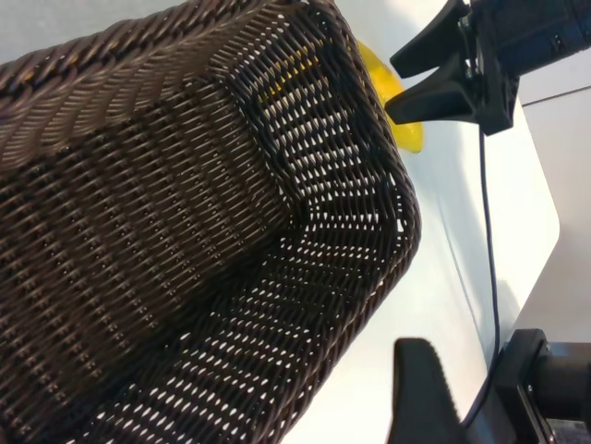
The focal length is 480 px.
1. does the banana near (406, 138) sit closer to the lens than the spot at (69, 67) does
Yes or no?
No
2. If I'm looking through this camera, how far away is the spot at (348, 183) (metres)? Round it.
Close to 0.29 m.
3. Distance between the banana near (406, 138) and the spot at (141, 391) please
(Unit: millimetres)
Best guess: 310 mm.
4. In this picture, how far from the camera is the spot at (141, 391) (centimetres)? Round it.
I'd estimate 23 cm.
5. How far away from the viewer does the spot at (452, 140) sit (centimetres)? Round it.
The spot at (452, 140) sits about 54 cm away.
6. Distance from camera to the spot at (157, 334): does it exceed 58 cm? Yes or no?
No
